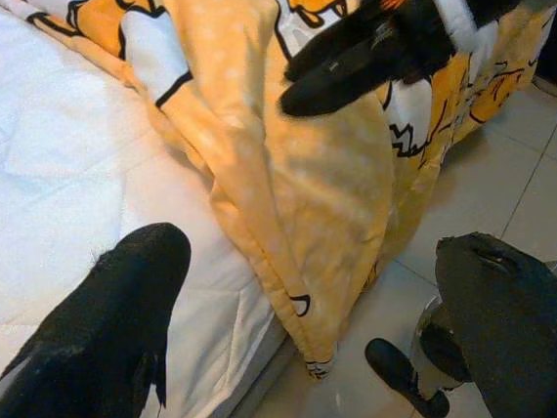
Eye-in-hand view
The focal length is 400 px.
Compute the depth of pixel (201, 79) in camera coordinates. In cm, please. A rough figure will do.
29 cm
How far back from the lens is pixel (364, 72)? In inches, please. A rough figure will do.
8 in
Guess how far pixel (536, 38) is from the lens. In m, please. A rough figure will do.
0.76 m
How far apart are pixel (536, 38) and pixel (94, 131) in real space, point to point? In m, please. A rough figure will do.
0.83 m
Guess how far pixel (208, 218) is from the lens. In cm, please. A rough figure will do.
30 cm
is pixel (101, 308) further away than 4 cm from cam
Yes
